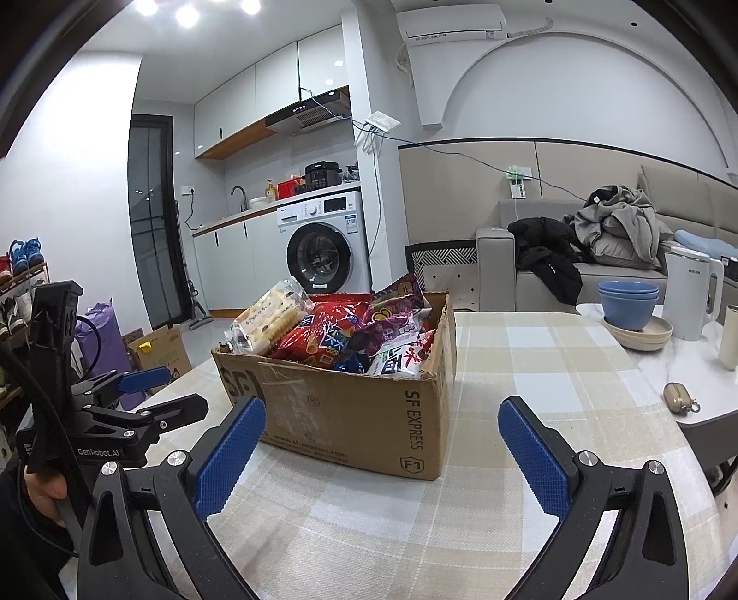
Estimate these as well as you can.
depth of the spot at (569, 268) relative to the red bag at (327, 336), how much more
about 41.5 inches

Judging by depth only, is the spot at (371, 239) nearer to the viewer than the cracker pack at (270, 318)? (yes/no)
no

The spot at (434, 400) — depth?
about 7.0 inches

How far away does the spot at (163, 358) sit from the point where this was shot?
about 52.5 inches

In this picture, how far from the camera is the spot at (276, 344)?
about 10.0 inches

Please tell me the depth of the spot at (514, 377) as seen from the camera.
about 13.5 inches

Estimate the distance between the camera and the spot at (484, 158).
about 77.3 inches

